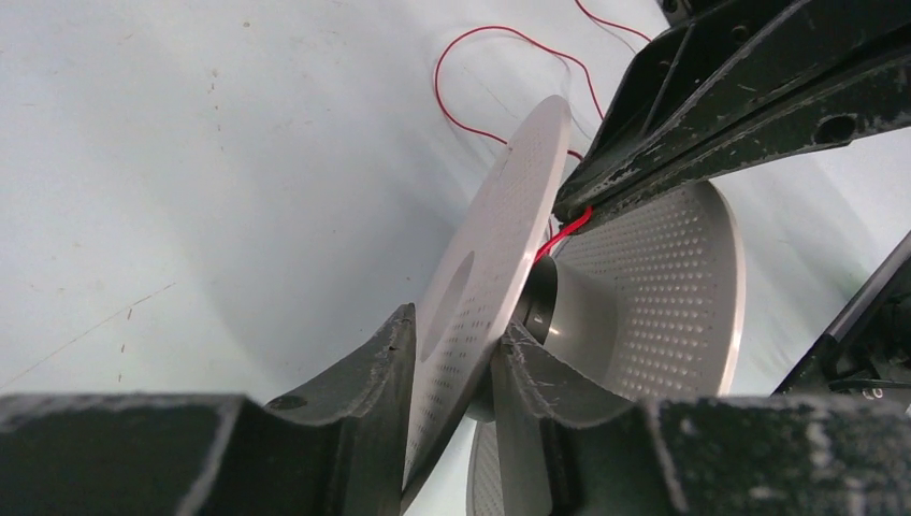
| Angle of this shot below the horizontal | 68° |
